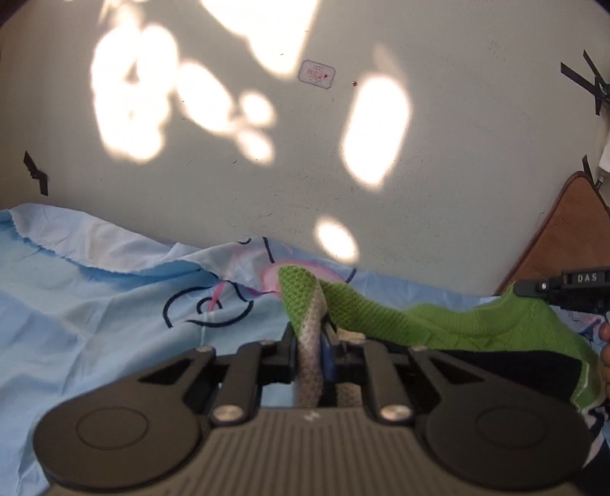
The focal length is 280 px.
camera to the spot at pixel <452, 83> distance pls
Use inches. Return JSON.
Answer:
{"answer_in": 9.4}
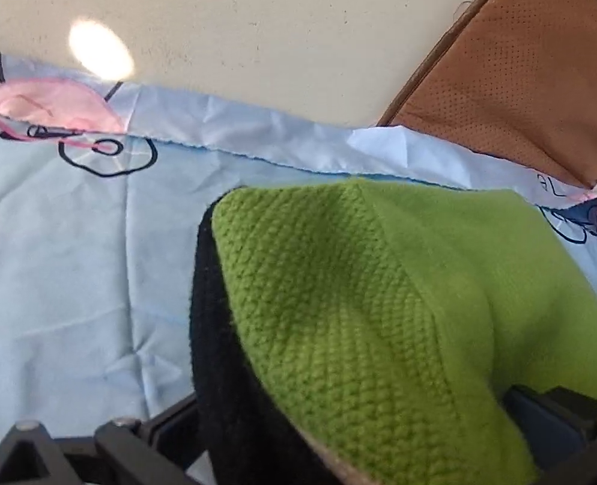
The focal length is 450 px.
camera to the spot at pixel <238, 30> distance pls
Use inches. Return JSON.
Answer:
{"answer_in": 13.3}
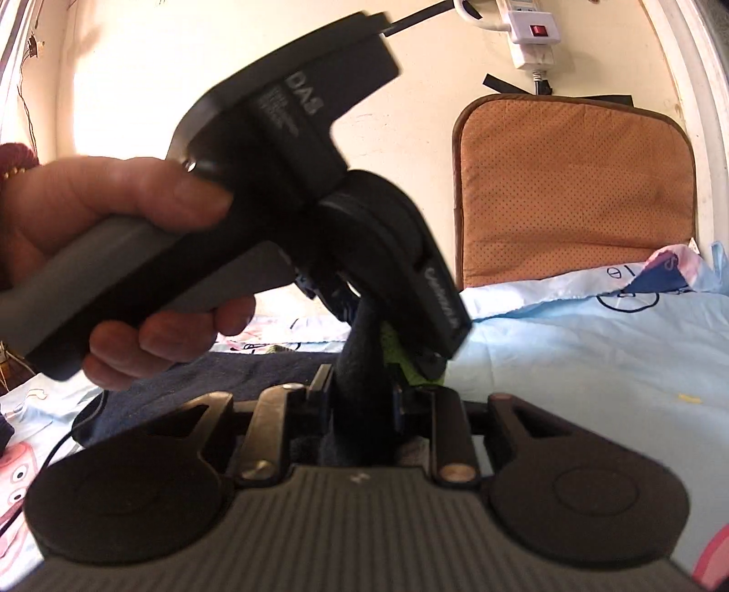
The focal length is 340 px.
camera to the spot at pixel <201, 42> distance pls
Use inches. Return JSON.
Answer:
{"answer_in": 17.0}
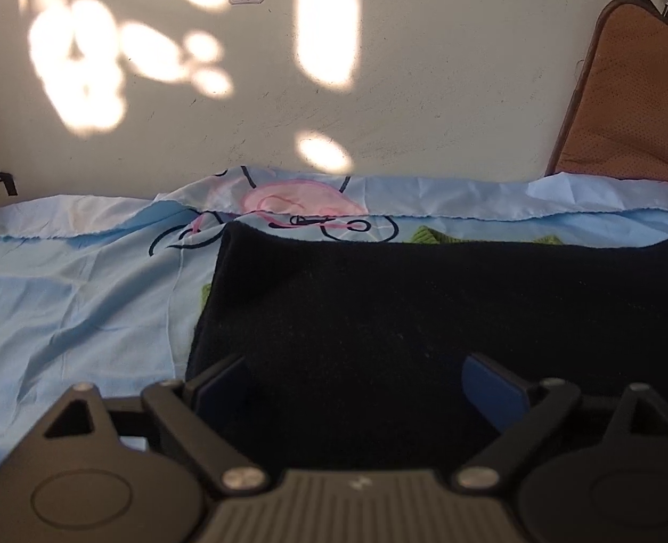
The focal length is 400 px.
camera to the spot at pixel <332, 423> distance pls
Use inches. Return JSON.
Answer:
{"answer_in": 5.7}
